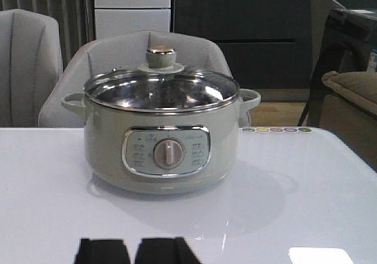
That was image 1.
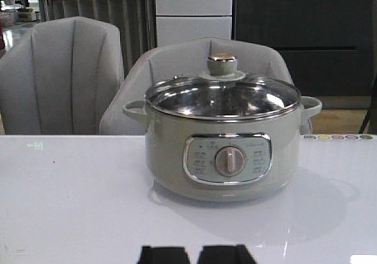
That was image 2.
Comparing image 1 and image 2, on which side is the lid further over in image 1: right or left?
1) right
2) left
2
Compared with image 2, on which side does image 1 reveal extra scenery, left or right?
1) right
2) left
1
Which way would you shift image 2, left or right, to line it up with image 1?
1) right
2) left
2
